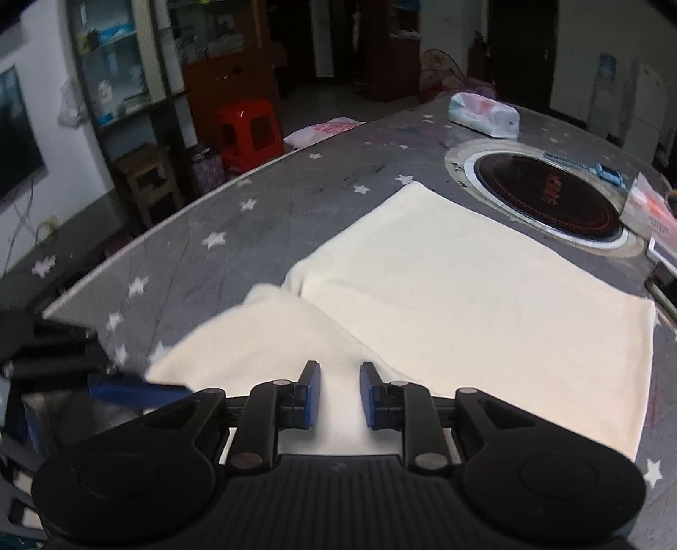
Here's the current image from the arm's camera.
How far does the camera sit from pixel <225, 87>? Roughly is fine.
Estimated at 158 cm.
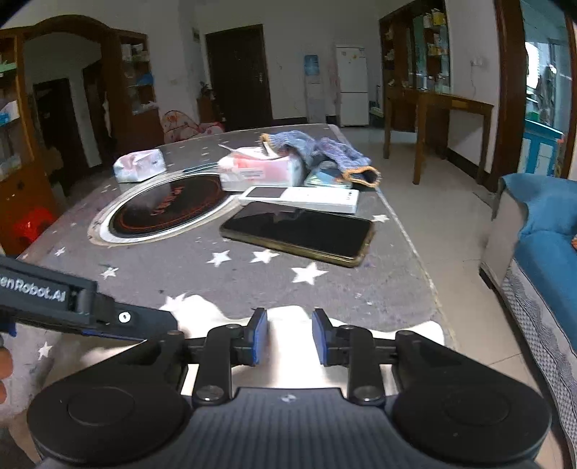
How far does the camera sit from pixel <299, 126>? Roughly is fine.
Estimated at 83 cm.
